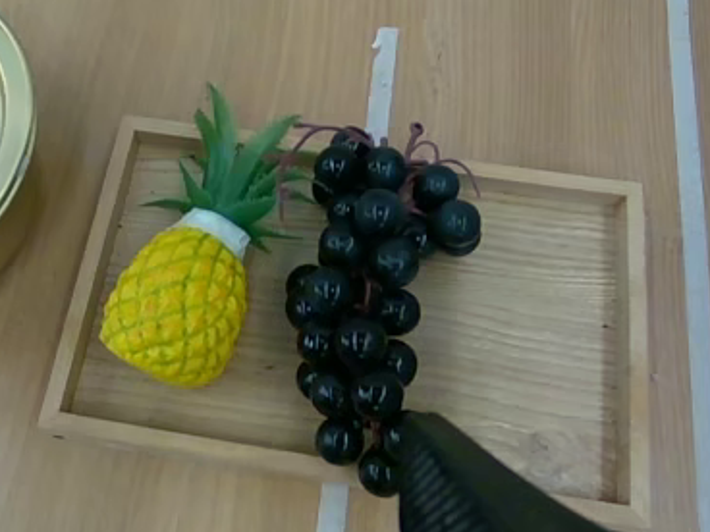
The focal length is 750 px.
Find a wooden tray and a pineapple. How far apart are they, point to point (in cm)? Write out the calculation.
Wooden tray: at (527, 342), depth ≈ 34.9 cm
Pineapple: at (176, 307), depth ≈ 30.0 cm
Gap across the image ≈ 15.8 cm
Depth gap = 34.9 - 30.0 = 4.9 cm
Straight-line distance = √(gap across the image² + depth gap²) = √(15.8² + 4.9²) = 16.5 cm
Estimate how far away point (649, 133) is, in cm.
39.7
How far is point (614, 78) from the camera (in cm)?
41.0
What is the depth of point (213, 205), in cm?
32.4
